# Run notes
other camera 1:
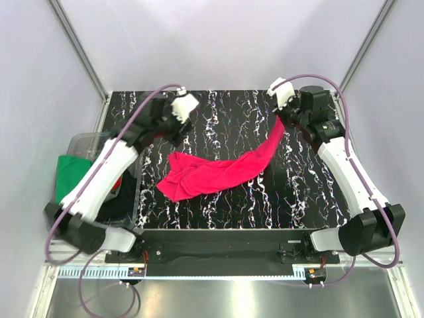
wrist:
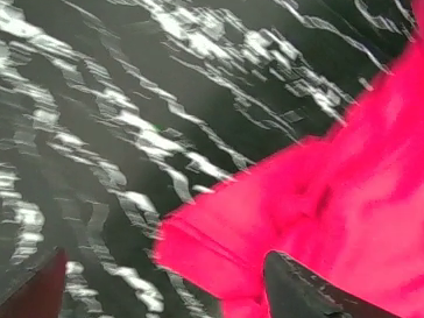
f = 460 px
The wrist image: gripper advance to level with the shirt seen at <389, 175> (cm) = 15
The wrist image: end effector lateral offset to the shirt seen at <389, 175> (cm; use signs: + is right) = +16
